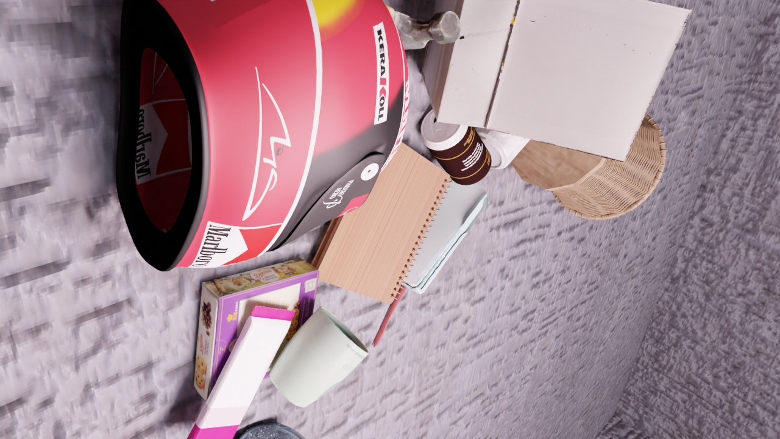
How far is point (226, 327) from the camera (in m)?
0.67
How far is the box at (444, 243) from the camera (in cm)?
88.4
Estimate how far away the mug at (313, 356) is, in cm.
70.7
